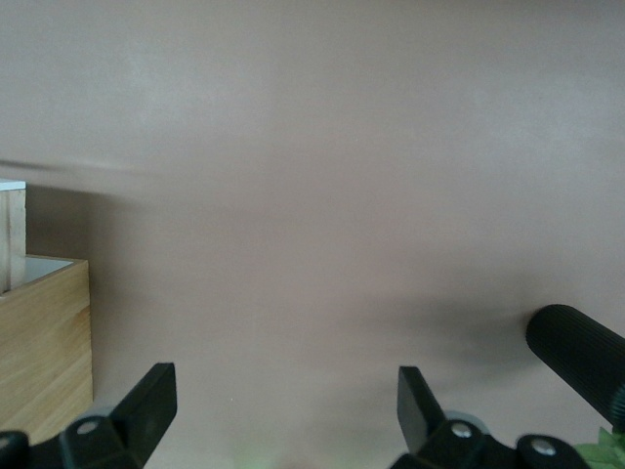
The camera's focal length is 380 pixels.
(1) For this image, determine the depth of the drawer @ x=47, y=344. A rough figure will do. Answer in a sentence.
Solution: The distance from the camera to the drawer @ x=47, y=344 is 20 in.
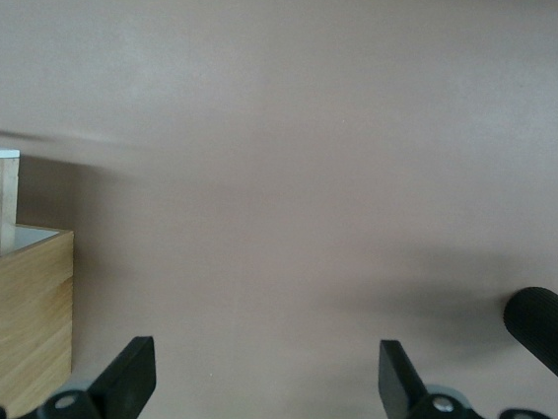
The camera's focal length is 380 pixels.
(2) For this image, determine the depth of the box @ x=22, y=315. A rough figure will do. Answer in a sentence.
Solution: The distance from the camera to the box @ x=22, y=315 is 20 in.
